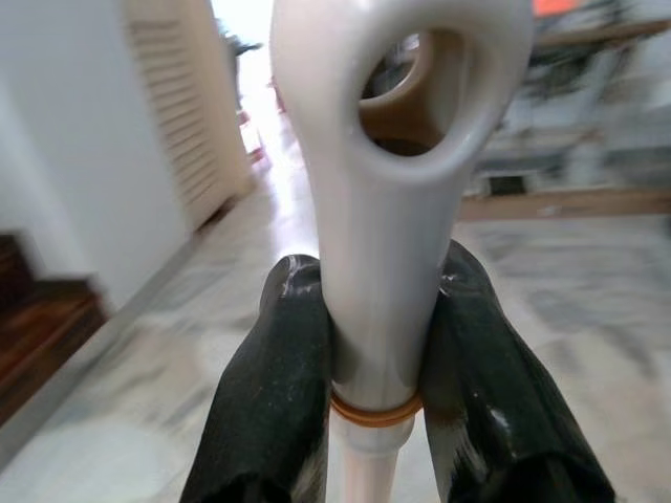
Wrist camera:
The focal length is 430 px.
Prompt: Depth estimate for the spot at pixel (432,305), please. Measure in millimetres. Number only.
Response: 74

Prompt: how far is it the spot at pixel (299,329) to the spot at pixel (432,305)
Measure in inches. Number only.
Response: 0.9

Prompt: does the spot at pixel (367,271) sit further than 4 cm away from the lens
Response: yes

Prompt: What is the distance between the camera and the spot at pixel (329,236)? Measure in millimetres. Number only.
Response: 66

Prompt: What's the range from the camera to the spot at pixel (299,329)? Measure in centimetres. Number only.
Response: 6.7

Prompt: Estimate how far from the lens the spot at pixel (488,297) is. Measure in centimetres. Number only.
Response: 7.6

